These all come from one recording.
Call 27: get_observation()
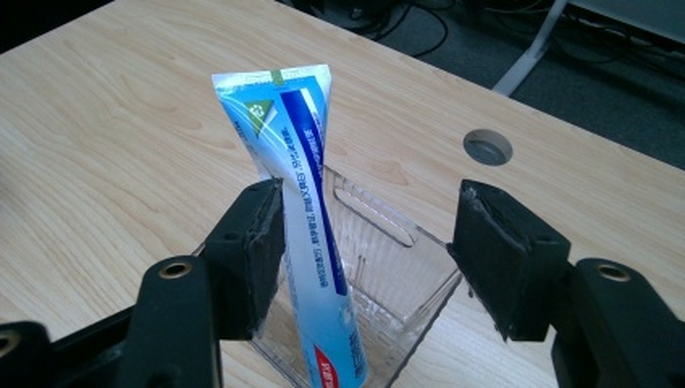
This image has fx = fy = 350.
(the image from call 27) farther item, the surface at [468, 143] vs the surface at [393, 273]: surface at [468, 143]
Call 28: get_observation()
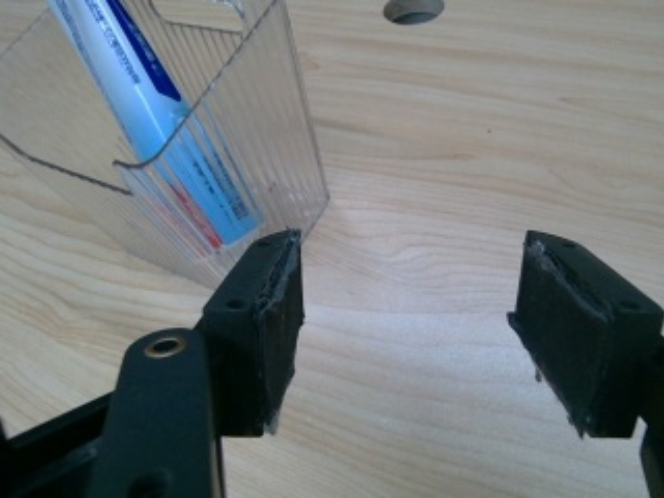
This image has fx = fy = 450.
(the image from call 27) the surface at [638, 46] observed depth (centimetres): 153
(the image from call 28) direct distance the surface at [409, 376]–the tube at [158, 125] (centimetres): 15
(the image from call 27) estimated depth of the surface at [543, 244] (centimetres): 7
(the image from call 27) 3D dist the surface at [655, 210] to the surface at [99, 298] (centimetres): 48
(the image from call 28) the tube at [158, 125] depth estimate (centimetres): 19
